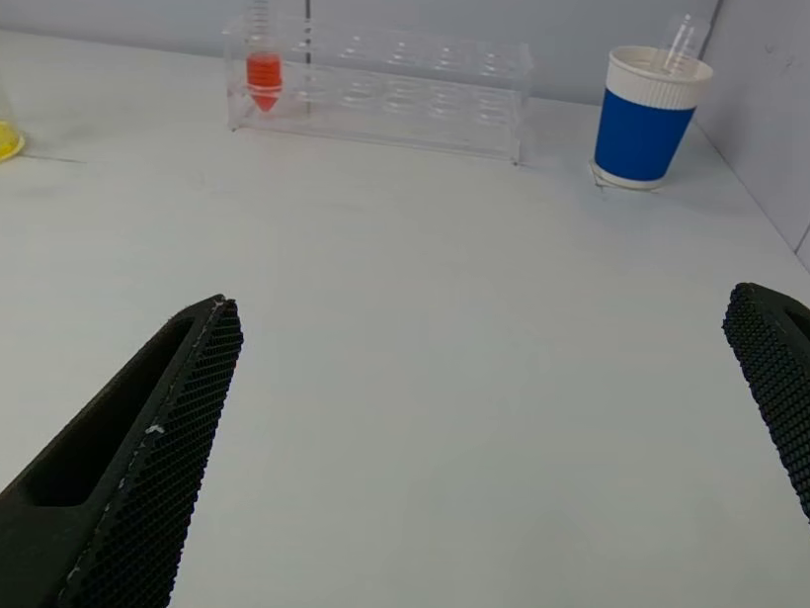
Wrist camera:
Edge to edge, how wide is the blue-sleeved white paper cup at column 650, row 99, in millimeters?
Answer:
About 63 millimeters across.
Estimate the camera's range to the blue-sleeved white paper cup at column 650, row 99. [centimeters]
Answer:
Depth: 45.7 centimeters.
